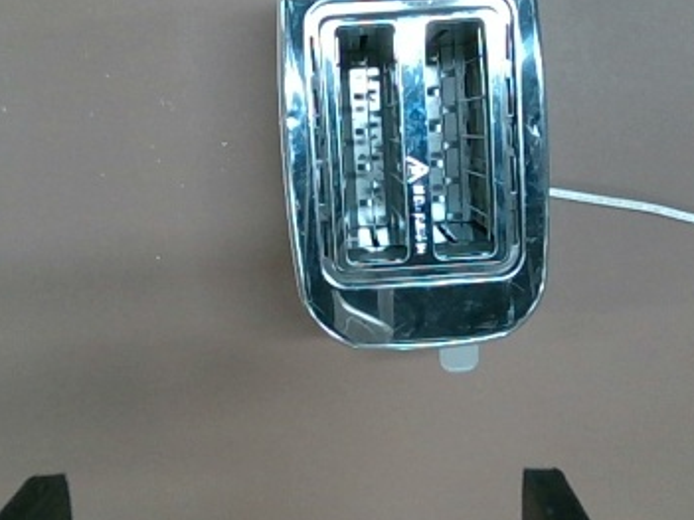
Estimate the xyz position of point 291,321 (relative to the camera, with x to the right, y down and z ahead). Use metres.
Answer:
(-0.046, 0.050, 0.646)

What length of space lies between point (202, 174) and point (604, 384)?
38.0 cm

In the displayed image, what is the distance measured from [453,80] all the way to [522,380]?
0.294 metres

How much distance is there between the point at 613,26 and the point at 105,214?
1.446 ft

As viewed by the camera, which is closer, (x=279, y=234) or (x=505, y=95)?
(x=505, y=95)

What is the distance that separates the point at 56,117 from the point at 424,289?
1.152 feet

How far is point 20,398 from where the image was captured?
2.163 feet

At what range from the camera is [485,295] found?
458 millimetres

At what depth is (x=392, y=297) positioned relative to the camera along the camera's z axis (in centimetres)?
46.0

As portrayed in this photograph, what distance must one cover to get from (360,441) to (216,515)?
14.2 centimetres

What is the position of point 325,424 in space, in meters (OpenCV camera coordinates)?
(-0.018, 0.139, 0.663)

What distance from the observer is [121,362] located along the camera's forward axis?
0.654 meters

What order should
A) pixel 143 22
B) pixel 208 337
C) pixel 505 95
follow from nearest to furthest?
1. pixel 505 95
2. pixel 143 22
3. pixel 208 337

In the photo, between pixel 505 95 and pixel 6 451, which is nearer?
pixel 505 95

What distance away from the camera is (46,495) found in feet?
0.482

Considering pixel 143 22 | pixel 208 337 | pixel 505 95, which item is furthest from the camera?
pixel 208 337

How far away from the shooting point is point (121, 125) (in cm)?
61.7

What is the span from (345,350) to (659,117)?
1.056 feet

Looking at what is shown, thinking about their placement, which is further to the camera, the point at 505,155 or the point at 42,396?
the point at 42,396

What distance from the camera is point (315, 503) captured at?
0.676 meters

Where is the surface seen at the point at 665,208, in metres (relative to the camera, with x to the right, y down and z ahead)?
(0.262, -0.043, 0.626)

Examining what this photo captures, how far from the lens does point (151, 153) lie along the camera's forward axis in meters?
0.621

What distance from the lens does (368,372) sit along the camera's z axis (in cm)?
65.4
